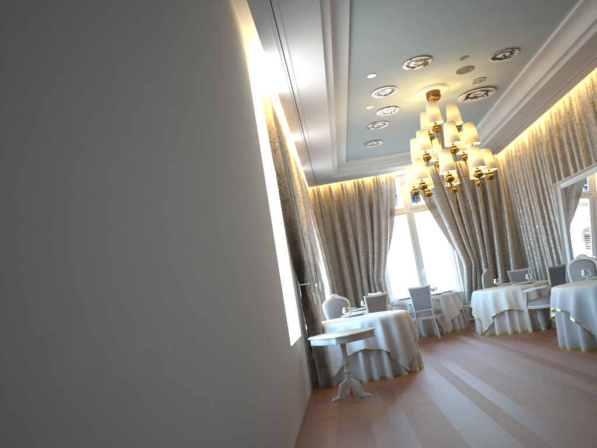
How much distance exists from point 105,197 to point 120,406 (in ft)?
1.94

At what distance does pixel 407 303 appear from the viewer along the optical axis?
11.6 metres

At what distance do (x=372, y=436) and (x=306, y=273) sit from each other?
325cm

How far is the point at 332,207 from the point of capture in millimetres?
13487

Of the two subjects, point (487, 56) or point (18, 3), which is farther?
point (487, 56)

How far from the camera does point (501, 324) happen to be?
9691mm

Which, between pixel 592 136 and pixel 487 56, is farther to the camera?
pixel 592 136

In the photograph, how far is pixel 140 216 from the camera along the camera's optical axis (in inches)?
69.9

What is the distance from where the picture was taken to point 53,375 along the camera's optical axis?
1112 millimetres

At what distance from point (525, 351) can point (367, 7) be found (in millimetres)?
5164

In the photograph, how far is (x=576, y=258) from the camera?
837 centimetres

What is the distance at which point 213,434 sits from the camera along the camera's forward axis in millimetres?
2189

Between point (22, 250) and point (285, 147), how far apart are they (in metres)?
6.86

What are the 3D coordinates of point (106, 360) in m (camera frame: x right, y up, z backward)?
(-0.51, -0.36, -1.36)

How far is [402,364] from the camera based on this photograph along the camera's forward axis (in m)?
7.07

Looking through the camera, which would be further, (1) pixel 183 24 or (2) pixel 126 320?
(1) pixel 183 24

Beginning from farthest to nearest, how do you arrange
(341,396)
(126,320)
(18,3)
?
(341,396), (126,320), (18,3)

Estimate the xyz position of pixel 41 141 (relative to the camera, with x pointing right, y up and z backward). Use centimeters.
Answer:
(-61, 19, -122)

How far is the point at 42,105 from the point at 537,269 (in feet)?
41.4

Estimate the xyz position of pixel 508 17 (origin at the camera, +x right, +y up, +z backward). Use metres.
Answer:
(2.66, 2.62, -6.57)

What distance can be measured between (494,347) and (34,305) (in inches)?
321

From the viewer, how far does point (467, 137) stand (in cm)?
826

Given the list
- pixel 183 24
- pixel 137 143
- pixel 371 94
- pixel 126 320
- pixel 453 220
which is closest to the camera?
pixel 126 320
